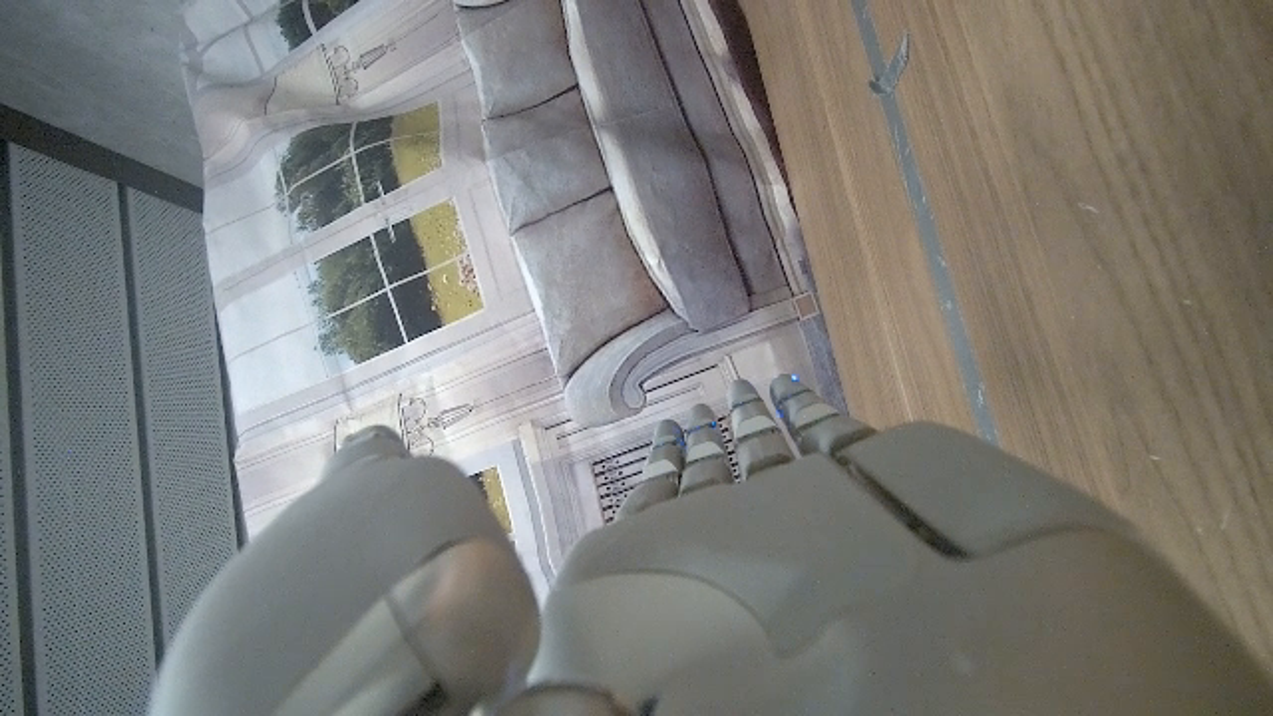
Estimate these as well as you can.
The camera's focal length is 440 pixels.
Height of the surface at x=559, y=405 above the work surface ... 34.3cm
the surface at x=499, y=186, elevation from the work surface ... 36.4cm
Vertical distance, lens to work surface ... 14.0cm
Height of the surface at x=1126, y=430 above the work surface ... 0.0cm
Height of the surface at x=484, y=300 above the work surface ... 42.0cm
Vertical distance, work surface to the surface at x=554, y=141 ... 28.1cm
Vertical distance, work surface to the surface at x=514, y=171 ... 34.0cm
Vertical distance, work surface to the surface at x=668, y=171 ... 13.8cm
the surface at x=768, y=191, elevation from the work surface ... 2.3cm
